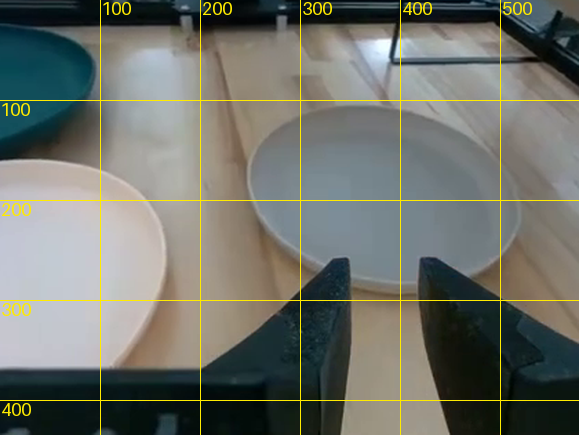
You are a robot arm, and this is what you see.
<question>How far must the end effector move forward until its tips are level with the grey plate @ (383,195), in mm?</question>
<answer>209 mm</answer>
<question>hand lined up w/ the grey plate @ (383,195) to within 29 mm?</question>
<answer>No</answer>
